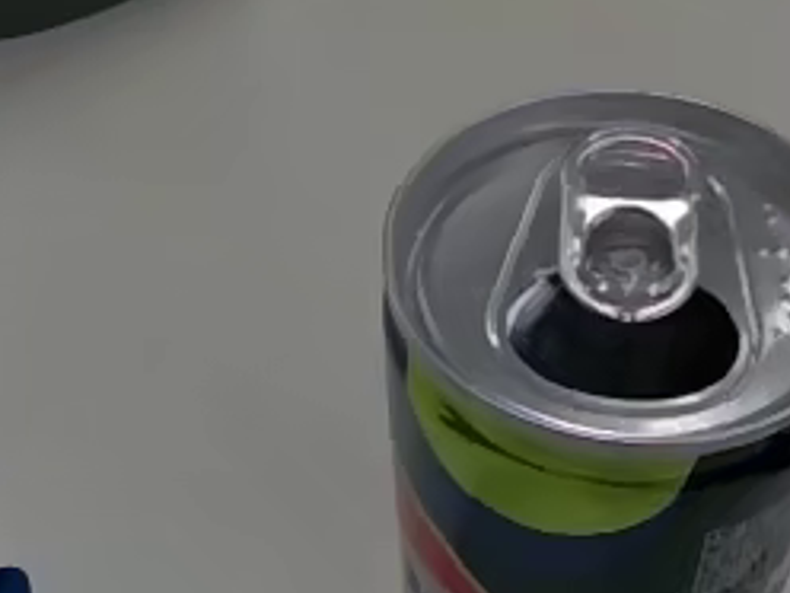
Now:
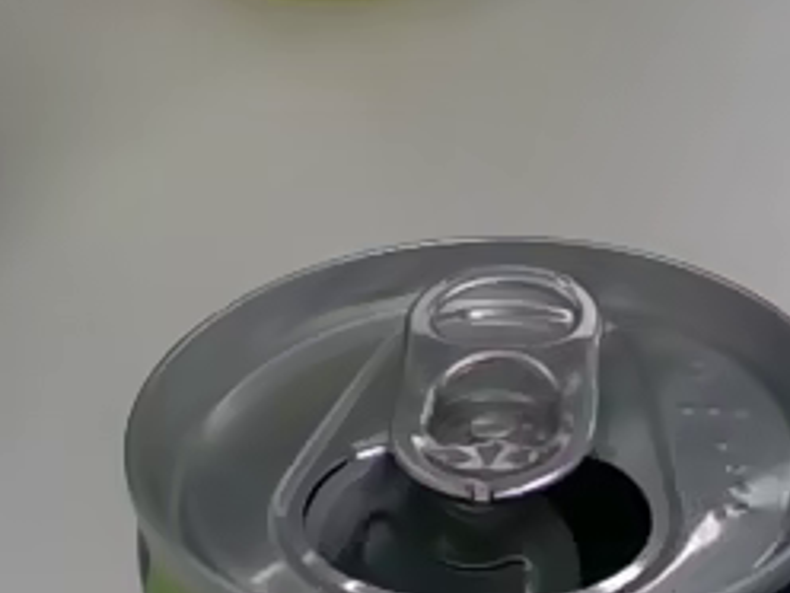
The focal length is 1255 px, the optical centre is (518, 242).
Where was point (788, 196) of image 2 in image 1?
out of view
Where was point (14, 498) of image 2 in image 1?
[465, 38]
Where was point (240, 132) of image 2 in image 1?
out of view
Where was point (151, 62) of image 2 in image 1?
out of view
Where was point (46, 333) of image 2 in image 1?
out of view
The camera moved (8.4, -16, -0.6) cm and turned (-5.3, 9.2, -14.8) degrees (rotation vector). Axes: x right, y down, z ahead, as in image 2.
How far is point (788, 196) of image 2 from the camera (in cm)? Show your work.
Same point in image 1: out of view, so can't triangulate
Depth ≈ 50.1 cm
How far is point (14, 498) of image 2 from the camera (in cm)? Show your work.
Same point in image 1: (465, 38)
Lens distortion: small
With the camera's turn undone = (465, 38) rotated by (5.3, -9.2, 14.8) degrees = (331, -120)
Parallax in y = -120 − 498 = -618 px
Pixels from centre = -120 − 242 = -362 px
Depth = (focal length × move down − pixels from centre × move ahead) / parallax = (1255 × (-16) − (-362) × (-0.6)) / (-618) = (-20080 − 217.2) / (-618) = -20297.2 / (-618) = 32.8 cm
